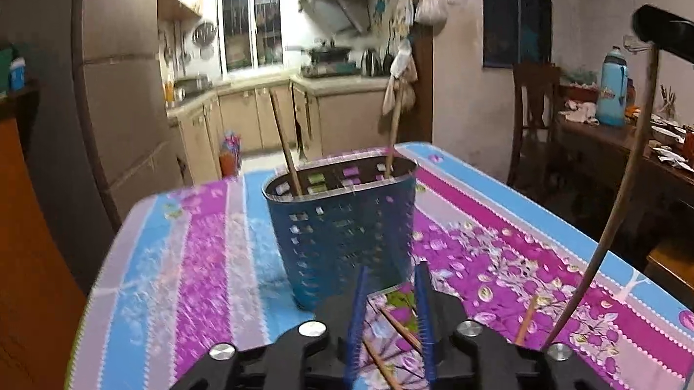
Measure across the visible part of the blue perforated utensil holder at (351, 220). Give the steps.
Actual span: about 13.7 cm
Opposite edges: (278, 245), (414, 208)
Apparent span = sqrt((414 - 278)^2 + (245 - 208)^2) = 141 px
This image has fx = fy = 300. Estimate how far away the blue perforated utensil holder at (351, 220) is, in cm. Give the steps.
Distance = focal length * actual span / apparent span = 300 * 13.7 / 141 = 29.1 cm
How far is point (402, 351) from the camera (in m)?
0.260
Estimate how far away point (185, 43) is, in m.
2.441
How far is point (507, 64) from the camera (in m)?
1.785
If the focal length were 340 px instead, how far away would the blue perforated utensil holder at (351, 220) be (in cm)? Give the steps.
Distance = focal length * actual span / apparent span = 340 * 13.7 / 141 = 33.0 cm
